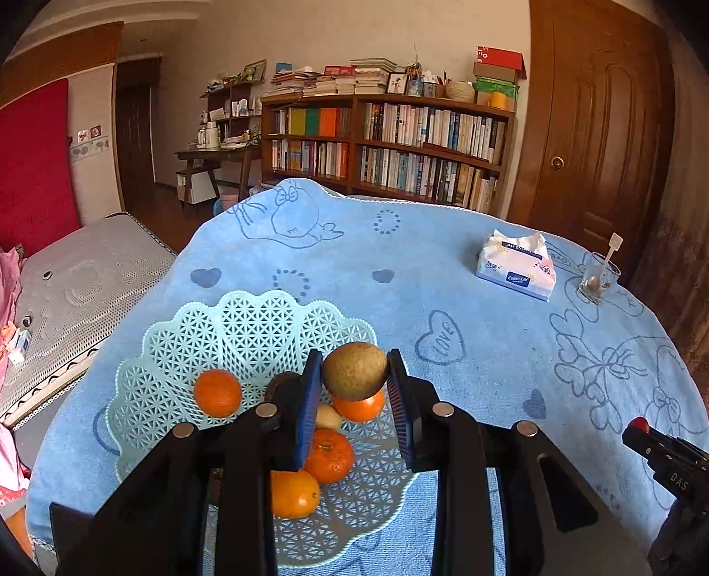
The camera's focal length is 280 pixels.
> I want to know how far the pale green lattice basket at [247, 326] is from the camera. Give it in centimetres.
23.7
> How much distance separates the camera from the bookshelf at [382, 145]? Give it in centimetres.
135.0
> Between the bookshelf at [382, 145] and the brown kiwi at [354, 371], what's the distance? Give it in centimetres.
148.3
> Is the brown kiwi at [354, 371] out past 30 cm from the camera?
No
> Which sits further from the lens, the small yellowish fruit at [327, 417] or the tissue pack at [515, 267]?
tissue pack
